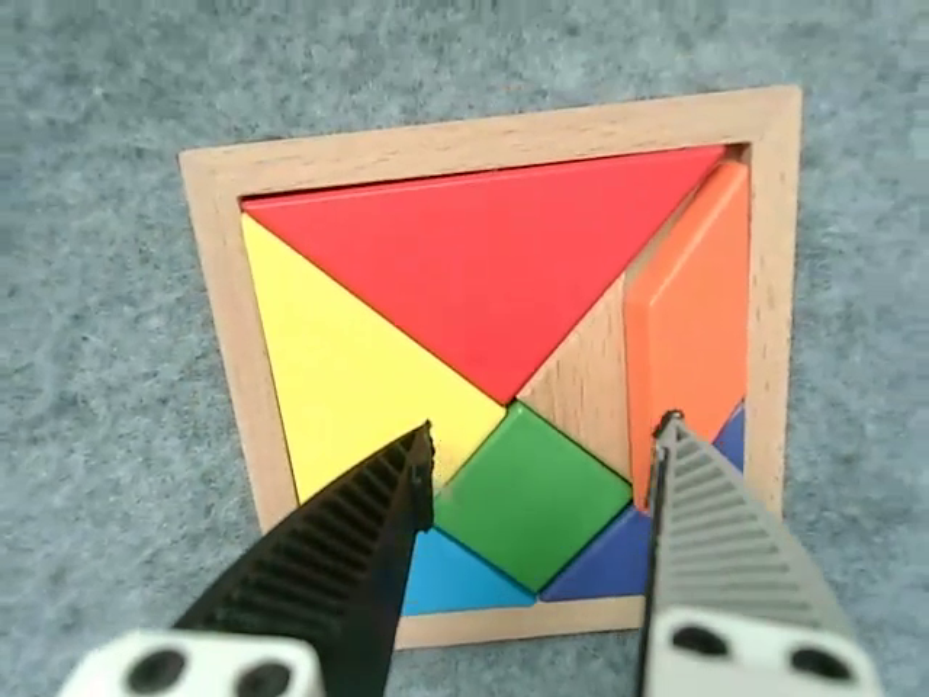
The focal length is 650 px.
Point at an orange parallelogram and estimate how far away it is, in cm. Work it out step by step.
Pixel: (688, 318)
Opposite edges: (624, 336), (746, 336)
Size in the image = 746 - 624 = 122 px
True size ≈ 2.6 cm
Depth = focal length × true size / size in the image = 650 × 2.6 / 122 = 13.9 cm
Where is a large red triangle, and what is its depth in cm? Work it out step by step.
Pixel: (486, 263)
Opposite edges: (482, 171), (508, 401)
Size in the image = √((508 - 482)² + (401 - 171)²) = 231 px
True size ≈ 4.8 cm
Depth = focal length × true size / size in the image = 650 × 4.8 / 231 = 13.5 cm
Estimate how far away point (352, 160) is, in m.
0.13
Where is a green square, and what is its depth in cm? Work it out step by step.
Pixel: (530, 501)
Opposite edges: (471, 459), (585, 546)
Size in the image = √((585 - 471)² + (546 - 459)²) = 143 px
True size ≈ 3.5 cm
Depth = focal length × true size / size in the image = 650 × 3.5 / 143 = 15.9 cm
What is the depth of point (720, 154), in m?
0.13
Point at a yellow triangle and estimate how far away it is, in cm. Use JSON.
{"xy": [341, 378], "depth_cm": 14.0}
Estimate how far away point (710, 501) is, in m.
0.10
